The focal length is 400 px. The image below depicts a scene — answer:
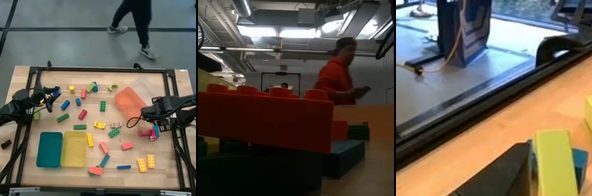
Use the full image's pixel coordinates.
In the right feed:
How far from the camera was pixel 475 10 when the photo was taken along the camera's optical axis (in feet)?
10.144

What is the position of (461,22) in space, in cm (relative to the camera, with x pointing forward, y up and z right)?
(296.8, 55.8, -23.0)

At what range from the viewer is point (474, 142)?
17.11 inches

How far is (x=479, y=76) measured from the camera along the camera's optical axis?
2.900 m

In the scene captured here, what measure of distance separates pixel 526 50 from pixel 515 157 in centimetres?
332.0

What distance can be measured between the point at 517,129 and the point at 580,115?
0.292 feet

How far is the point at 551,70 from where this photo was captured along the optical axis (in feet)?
1.975

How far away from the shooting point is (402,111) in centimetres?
240.9

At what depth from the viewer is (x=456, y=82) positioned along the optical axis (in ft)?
9.141

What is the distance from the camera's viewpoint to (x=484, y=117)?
48.2 cm

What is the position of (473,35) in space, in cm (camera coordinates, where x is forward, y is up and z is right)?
(313.4, 48.6, -14.9)

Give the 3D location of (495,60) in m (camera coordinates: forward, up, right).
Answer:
(3.191, 0.303, 0.021)

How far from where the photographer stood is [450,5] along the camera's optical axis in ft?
9.891

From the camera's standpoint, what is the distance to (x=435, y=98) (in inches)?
100.96

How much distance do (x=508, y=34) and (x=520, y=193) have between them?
3.699 m
